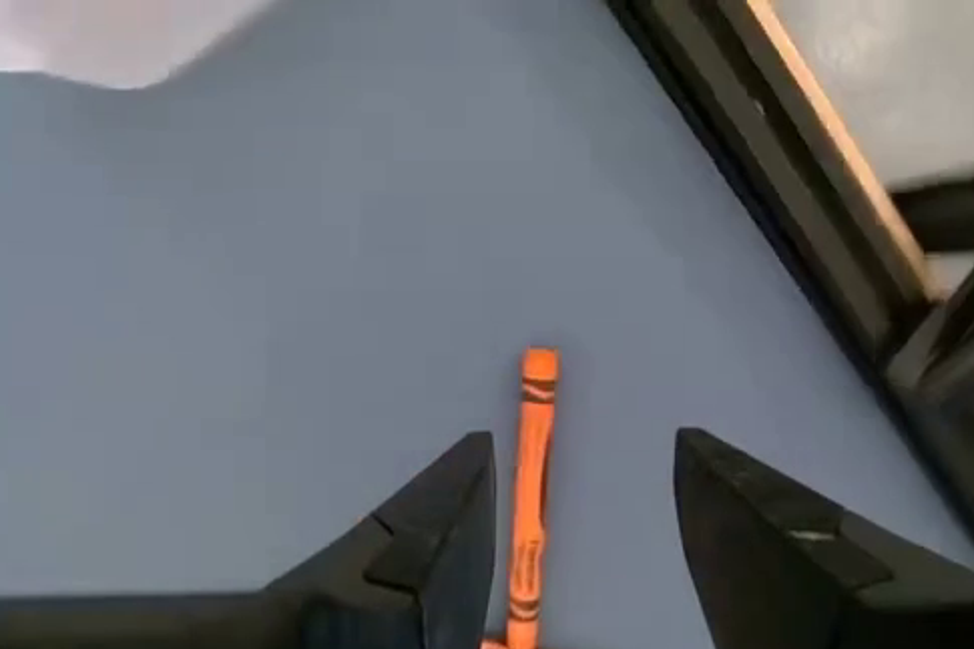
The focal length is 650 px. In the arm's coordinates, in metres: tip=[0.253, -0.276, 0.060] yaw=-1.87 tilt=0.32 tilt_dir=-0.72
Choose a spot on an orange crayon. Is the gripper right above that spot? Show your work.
Orange crayon: at (529, 473)
Where the gripper would land: (530, 408)
Offset right in the image ~ 0.000 m
Offset up in the image ~ -0.017 m
Image right, in the arm's axes = (cos(yaw), sin(yaw)) = (cos(-1.87), sin(-1.87)) = (-0.295, -0.956)
Image up, in the arm's axes = (-sin(yaw), cos(yaw)) = (0.956, -0.295)
Move = offset right * image right + offset up * image up = 0.000 * (-0.295, -0.956) + (-0.017) * (0.956, -0.295) = (-0.016, 0.005) m
New position = tip + move = (0.253, -0.276) + (-0.016, 0.005) = (0.237, -0.271) m
Distance to move = sqrt((-0.016)**2 + 0.005**2) = 0.017 m
Lined up (within 0.02 m)? 0.017 < 0.02, so yes
